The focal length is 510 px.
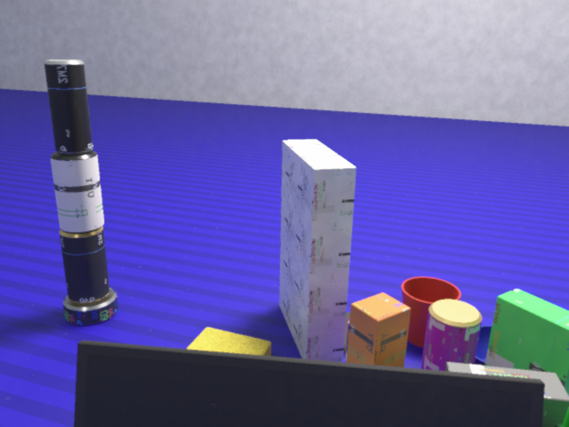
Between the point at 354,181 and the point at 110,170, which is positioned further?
the point at 110,170

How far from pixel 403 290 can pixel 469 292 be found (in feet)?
0.818

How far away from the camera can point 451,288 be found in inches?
31.67

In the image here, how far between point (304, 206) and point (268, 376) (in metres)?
0.335

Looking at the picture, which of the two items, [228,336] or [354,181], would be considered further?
[228,336]

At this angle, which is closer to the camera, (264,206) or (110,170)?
(264,206)

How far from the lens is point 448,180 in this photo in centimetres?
172.0

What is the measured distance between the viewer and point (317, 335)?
2.365 feet

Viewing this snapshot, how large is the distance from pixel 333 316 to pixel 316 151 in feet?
0.774

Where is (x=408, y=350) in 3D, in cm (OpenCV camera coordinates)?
(19.1, 21.1, 78.1)

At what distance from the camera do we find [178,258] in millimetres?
1080

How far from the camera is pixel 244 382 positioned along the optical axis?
1.282ft

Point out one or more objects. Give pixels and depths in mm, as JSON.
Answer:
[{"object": "can", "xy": [85, 266], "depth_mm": 800}]

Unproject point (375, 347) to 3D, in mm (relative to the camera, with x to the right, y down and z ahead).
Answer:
(91, 134, 506)

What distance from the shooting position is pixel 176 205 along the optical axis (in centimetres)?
140.5

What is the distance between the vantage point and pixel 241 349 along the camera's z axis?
0.716 m

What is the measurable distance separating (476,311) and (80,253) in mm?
586

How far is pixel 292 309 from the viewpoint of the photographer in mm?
803
